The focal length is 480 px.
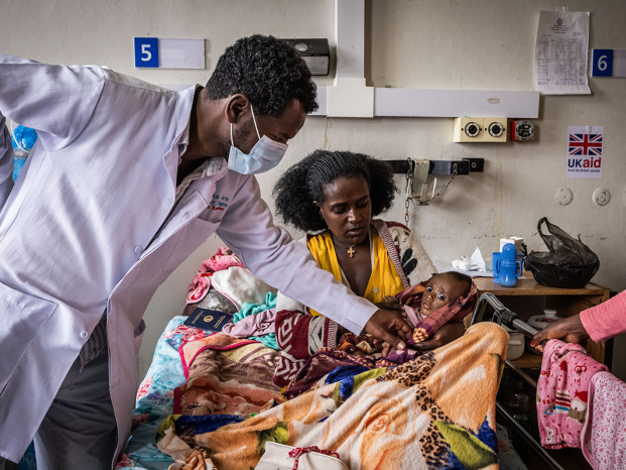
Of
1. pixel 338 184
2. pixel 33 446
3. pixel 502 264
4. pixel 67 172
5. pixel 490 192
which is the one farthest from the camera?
pixel 490 192

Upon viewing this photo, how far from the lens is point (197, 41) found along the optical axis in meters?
3.11

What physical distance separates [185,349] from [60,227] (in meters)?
1.06

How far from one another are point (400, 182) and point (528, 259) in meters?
0.96

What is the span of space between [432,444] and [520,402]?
1.75 meters

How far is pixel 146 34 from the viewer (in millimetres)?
3113

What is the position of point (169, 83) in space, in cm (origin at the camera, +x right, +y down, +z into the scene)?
(-93, -99, 314)

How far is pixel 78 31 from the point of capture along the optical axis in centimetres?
308

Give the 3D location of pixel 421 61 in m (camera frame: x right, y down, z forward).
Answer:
(0.74, -1.18, 3.27)

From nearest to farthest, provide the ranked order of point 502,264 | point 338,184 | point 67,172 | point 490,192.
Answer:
point 67,172
point 338,184
point 502,264
point 490,192

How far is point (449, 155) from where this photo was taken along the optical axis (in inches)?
132

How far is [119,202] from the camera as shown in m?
1.36

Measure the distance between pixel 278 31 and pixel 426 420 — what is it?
104 inches

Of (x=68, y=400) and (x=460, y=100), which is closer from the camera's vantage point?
(x=68, y=400)

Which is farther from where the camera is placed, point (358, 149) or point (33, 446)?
point (358, 149)

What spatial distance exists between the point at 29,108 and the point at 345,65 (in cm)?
224

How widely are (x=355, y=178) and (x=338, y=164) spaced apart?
0.14m

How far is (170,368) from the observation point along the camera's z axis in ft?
7.14

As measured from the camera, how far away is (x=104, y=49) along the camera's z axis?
311 centimetres

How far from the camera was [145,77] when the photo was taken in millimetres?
3134

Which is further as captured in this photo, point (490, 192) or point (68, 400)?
point (490, 192)

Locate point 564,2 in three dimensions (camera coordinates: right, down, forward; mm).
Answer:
(1710, -1582, 3279)

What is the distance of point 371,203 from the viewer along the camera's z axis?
2.48 m
